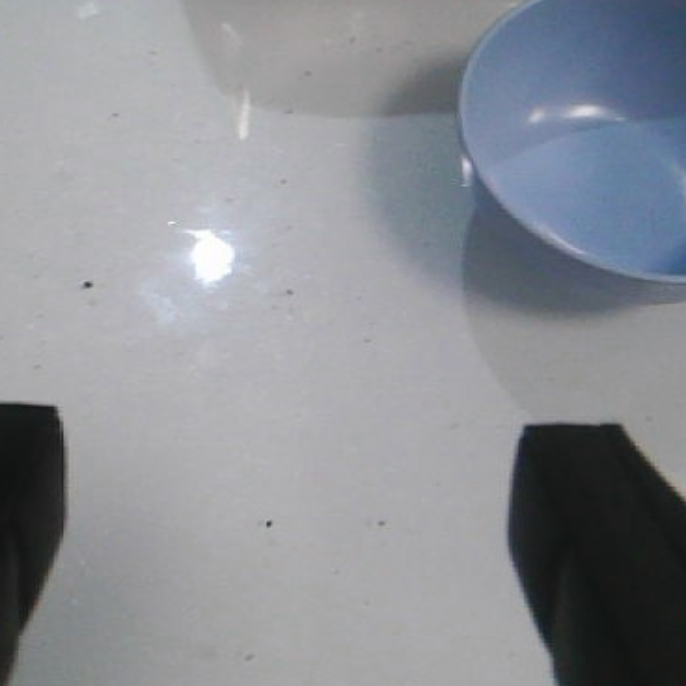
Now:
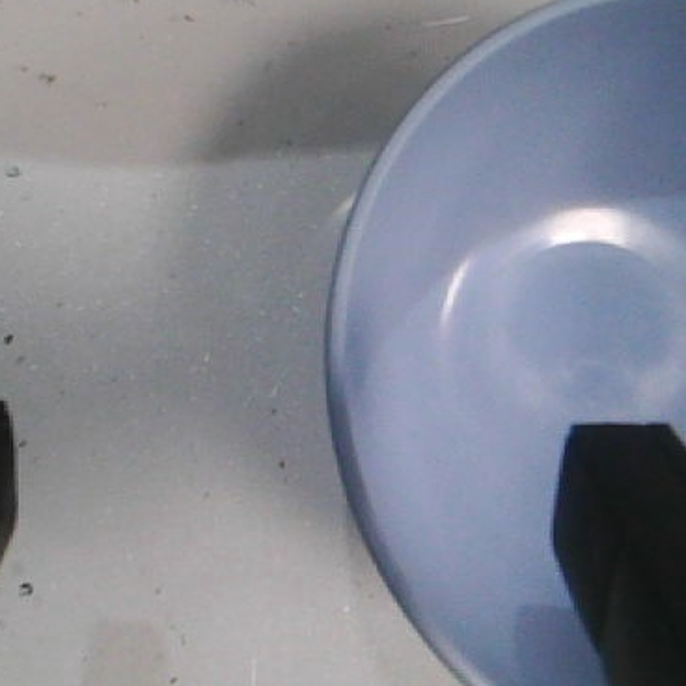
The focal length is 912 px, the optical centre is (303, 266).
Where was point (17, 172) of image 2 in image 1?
[287, 109]
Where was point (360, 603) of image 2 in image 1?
[476, 311]
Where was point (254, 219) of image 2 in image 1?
[411, 132]
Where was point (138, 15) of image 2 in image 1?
[349, 46]
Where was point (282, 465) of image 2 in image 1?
[428, 243]
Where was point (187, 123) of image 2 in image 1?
[374, 91]
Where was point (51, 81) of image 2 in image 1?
[304, 72]
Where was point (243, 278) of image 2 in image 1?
[405, 158]
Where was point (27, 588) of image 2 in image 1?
[289, 292]
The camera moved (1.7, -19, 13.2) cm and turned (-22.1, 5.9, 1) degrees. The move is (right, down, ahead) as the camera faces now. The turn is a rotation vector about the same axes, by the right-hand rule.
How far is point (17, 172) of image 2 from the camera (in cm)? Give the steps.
In image 1: (287, 109)
Lens distortion: small
Corrected for the turn = (287, 109) rotated by (22.1, -5.9, -1) degrees = (174, -303)
Parallax in y = -303 - 172 = -475 px
Pixels from centre = -303 - 266 = -569 px
Depth = (focal length * move down - pixels from centre * move ahead) / parallax = (912 * (-19) - (-569) * 13.2) / (-475) = (-17328 - (-7510.8)) / (-475) = -9817.2 / (-475) = 20.7 cm
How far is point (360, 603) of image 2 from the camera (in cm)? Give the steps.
In image 1: (476, 311)
Lens distortion: small
Corrected for the turn = (476, 311) rotated by (22.1, -5.9, -1) degrees = (384, -54)
Parallax in y = -54 - 603 = -657 px
Pixels from centre = -54 - 266 = -320 px
Depth = (focal length * move down - pixels from centre * move ahead) / parallax = (912 * (-19) - (-320) * 13.2) / (-657) = (-17328 - (-4224)) / (-657) = -13104 / (-657) = 19.9 cm
